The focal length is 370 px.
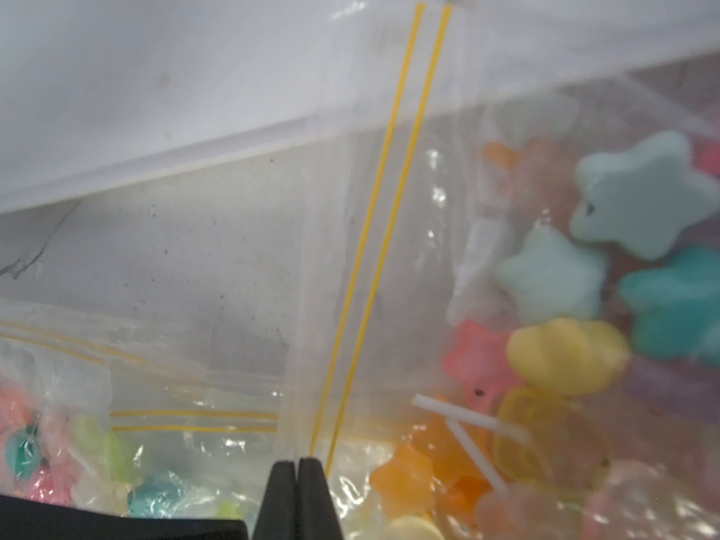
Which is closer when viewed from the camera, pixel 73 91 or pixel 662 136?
pixel 662 136

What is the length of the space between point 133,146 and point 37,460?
147mm

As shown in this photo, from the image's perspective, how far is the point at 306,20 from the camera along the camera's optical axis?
11.1 centimetres

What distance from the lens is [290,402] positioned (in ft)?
0.416

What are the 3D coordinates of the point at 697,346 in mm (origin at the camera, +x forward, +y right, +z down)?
(86, 64, 14)

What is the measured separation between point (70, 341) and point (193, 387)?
0.068 m

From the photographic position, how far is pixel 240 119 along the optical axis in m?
0.120

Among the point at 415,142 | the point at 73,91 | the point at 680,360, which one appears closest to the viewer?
the point at 680,360

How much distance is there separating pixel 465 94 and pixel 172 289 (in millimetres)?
117

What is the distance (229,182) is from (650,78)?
116mm

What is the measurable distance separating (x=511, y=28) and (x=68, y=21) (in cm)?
16.1

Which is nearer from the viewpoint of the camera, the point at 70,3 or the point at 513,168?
the point at 513,168

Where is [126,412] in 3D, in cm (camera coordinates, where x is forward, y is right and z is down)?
(14.3, -10.0, 5.7)

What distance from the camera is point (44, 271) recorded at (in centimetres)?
15.0

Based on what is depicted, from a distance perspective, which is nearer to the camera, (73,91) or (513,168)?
(513,168)

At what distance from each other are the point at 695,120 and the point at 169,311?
0.162m

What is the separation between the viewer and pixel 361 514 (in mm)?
112

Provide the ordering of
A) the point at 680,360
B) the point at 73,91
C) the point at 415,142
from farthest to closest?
1. the point at 73,91
2. the point at 415,142
3. the point at 680,360

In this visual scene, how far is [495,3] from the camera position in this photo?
10.2 cm

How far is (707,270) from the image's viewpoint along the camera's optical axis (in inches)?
3.47

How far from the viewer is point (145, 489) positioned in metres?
0.140

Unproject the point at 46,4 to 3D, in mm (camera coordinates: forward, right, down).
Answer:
(132, -129, -103)

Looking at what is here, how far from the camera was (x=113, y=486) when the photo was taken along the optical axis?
14.3 centimetres
